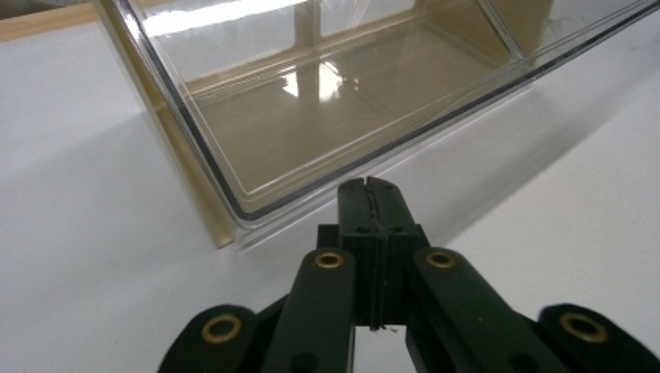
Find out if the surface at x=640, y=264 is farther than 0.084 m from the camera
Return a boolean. True
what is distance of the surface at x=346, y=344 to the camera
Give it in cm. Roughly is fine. Roughly 5 cm.
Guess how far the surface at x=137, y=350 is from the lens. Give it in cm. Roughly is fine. Roughly 14 cm.
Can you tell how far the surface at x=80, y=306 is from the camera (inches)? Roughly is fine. Roughly 6 in.
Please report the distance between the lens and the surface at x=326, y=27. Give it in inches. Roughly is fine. Roughly 11 in.
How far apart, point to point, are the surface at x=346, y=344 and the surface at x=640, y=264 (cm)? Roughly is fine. Roughly 20 cm.
